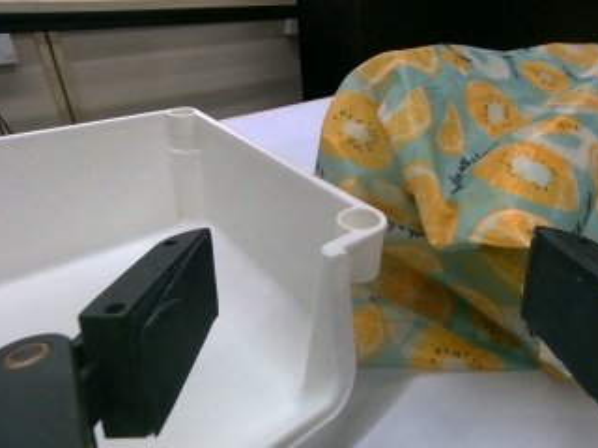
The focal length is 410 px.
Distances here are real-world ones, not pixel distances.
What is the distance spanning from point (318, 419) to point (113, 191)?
20.2cm

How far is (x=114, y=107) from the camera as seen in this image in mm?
1446

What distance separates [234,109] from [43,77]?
28.42 inches

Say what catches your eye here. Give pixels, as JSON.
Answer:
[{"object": "bag", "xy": [496, 159]}]

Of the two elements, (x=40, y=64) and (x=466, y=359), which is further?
(x=40, y=64)

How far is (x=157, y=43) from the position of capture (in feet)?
4.810

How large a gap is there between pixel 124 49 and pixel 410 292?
1.483m

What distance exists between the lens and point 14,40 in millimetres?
1183

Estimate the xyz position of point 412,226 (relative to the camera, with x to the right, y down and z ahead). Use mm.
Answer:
(55, 1, 192)

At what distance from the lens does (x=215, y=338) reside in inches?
8.38

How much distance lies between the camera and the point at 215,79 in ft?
5.510

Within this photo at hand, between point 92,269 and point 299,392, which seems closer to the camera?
point 299,392

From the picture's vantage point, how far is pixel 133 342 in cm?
6.4

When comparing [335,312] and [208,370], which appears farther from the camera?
[208,370]

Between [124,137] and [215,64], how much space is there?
152.7cm

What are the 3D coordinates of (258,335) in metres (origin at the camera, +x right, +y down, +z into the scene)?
(-0.021, 0.059, 0.215)

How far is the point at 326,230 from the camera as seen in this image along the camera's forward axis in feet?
0.608

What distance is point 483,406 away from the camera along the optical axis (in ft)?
0.600
